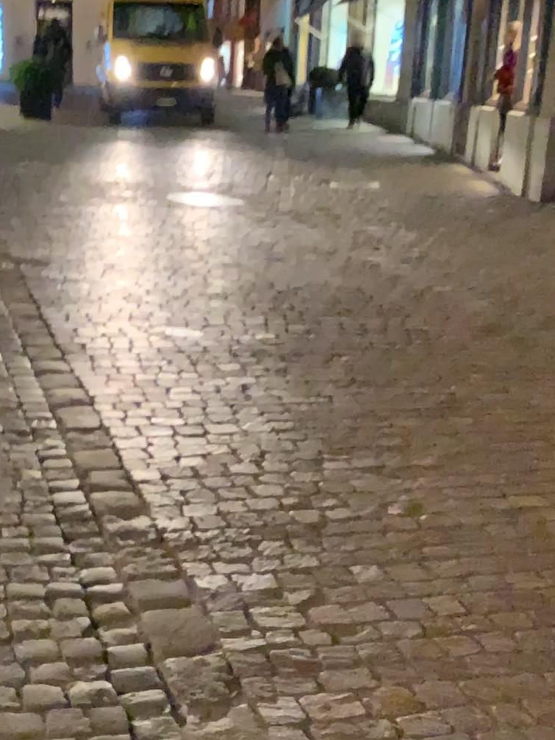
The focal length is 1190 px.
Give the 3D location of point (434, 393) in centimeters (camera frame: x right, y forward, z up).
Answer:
(62, 472, -9)

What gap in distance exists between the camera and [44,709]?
230cm

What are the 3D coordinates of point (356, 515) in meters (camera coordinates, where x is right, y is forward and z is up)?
(0.23, 3.45, -0.42)

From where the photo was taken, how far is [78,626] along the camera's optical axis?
2.66 meters

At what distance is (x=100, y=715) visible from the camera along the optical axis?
2.30 m

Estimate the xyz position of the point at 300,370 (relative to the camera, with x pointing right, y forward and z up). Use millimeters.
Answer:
(95, 4897, -4)

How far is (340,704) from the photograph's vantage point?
242 centimetres

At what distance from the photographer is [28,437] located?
3893 millimetres

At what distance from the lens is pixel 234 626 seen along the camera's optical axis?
2730 mm

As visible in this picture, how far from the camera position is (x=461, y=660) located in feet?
8.66

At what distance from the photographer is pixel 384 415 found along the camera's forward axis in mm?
4398

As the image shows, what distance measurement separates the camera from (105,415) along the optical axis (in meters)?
4.19
